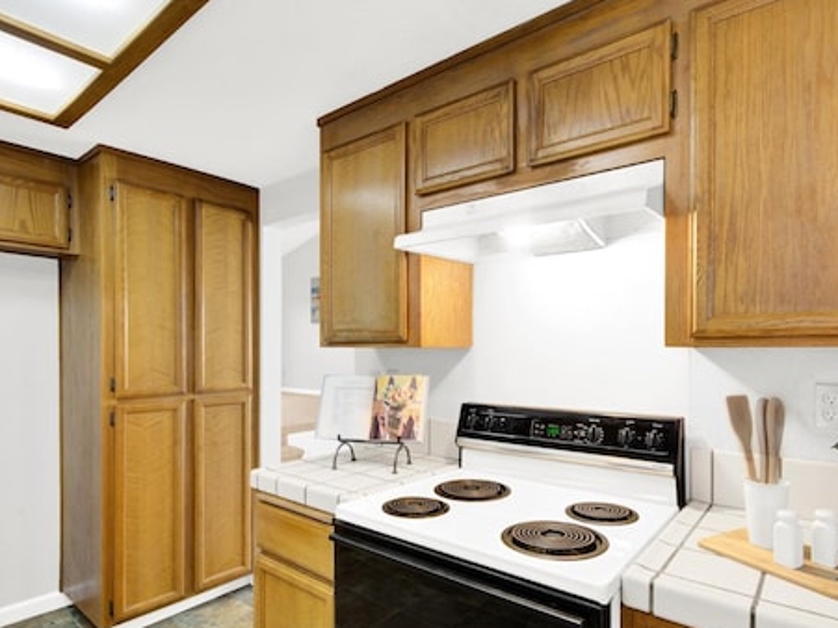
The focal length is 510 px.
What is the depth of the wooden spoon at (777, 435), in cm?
116.3
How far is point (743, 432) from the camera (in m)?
1.224
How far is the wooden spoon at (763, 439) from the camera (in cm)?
117.5
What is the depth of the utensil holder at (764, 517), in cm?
111.8
